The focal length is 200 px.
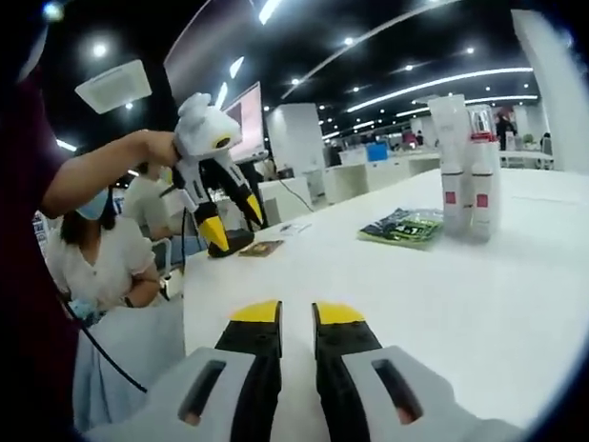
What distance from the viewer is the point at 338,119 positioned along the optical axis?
4.82m

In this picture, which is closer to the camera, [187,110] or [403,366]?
[403,366]

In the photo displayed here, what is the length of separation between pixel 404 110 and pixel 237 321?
20.227ft

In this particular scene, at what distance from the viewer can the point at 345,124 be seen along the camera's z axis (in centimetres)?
484.3

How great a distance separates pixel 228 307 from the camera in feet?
0.62

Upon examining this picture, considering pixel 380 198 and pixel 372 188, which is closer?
pixel 380 198

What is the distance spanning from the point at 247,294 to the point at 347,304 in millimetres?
109

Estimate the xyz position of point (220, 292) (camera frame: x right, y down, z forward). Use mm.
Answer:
(-89, 87, 221)

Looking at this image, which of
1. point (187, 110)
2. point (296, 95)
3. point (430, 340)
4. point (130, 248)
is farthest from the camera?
point (296, 95)

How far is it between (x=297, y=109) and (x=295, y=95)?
1.232 feet

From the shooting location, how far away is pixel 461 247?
0.18 m

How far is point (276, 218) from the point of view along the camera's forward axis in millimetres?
2047

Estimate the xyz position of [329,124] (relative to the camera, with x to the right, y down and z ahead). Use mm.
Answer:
(918, -2562, 4861)

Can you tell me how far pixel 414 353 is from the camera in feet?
0.29

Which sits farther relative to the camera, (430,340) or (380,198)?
(380,198)

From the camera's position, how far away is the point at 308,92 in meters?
4.07

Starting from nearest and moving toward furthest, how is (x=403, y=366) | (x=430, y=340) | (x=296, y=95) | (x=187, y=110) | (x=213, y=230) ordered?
(x=403, y=366), (x=430, y=340), (x=187, y=110), (x=213, y=230), (x=296, y=95)

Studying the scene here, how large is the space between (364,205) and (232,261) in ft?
1.10

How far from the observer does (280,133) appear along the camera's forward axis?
176.38 inches

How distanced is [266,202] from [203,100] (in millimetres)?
1838

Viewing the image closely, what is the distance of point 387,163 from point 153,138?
2826 millimetres

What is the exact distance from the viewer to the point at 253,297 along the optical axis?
20.2 cm

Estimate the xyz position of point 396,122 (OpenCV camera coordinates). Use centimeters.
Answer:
(286.4, -277.1, 468.3)
